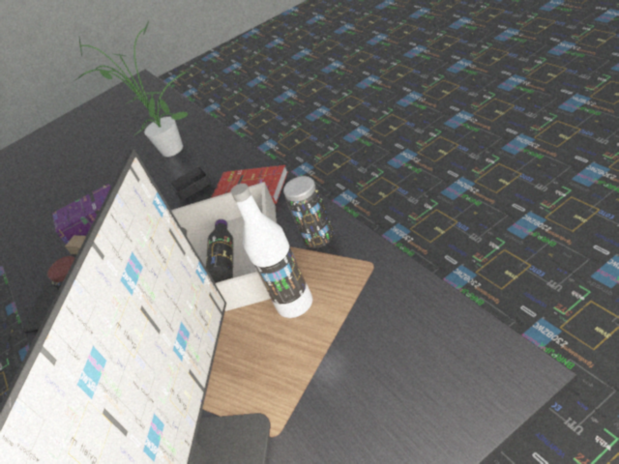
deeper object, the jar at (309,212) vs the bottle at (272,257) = the jar
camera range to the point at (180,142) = 1.77 m
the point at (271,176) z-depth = 1.49 m
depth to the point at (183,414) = 0.88 m
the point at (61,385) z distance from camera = 0.64 m
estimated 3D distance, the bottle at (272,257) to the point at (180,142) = 0.85 m
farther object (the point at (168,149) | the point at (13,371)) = the point at (13,371)
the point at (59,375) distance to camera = 0.64 m
